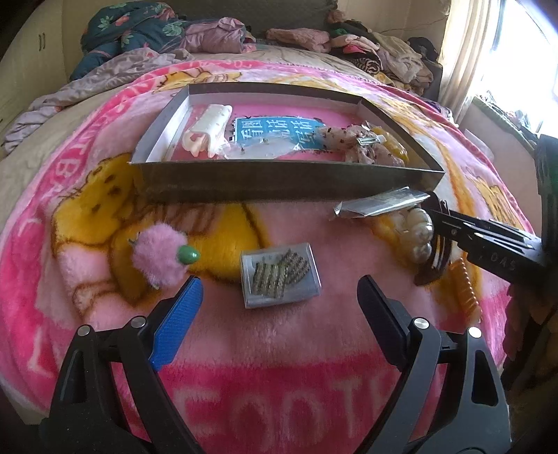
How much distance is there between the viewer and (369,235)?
6.59 inches

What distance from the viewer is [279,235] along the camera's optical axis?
0.516ft

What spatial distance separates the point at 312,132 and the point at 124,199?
222 millimetres

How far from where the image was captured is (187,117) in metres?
0.256

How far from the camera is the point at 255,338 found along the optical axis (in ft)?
0.371

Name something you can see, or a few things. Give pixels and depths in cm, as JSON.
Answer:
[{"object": "shallow dark box", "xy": [286, 182], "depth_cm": 15.9}, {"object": "pink pompom", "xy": [159, 257], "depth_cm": 10.3}]

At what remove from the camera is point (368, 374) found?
0.340ft

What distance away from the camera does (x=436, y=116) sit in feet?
1.637

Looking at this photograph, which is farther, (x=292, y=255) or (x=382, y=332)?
(x=292, y=255)

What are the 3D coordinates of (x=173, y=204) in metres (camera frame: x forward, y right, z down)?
(0.158, -0.085, -0.015)

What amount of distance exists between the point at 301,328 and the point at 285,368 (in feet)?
0.090

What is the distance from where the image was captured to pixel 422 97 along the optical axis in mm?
1296

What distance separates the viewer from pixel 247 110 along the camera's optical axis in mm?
285

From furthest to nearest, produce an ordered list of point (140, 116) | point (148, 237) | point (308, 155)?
point (140, 116) > point (308, 155) > point (148, 237)

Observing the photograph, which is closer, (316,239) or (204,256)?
(204,256)

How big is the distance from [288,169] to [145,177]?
10.6cm

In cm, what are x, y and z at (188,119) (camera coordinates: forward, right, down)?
(25.3, -12.4, -14.1)

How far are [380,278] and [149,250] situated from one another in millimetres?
156
